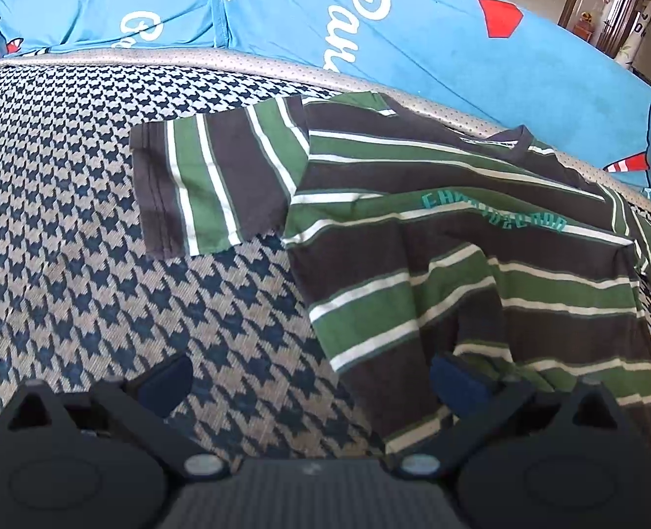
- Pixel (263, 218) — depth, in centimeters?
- Approx. 24.5 cm
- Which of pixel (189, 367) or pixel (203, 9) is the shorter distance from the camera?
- Pixel (189, 367)
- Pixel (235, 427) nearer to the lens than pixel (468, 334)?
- Yes
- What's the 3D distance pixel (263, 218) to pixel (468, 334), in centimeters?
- Approx. 15.1 cm
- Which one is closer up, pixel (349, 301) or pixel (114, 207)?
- Pixel (349, 301)
